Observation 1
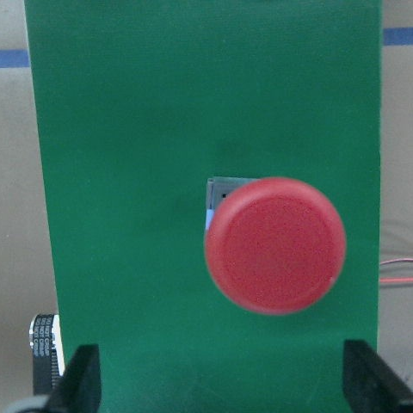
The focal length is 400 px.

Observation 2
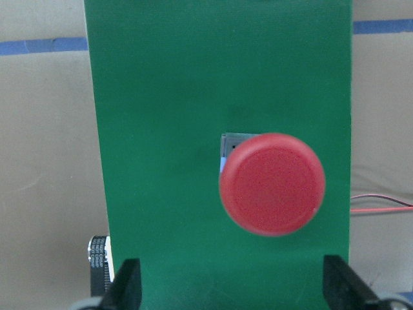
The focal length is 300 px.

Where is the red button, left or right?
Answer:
right
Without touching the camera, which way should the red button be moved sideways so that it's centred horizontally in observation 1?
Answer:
left
